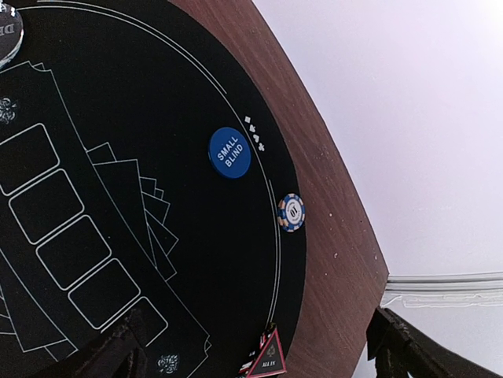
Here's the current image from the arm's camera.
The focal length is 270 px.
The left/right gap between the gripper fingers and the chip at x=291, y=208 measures 4 centimetres to the right.
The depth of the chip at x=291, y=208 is 29 centimetres.
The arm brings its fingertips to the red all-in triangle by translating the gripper 1 centimetre to the right, 17 centimetres down and 8 centimetres forward.
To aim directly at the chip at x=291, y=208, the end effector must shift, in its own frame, down.
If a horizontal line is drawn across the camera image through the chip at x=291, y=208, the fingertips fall below it.
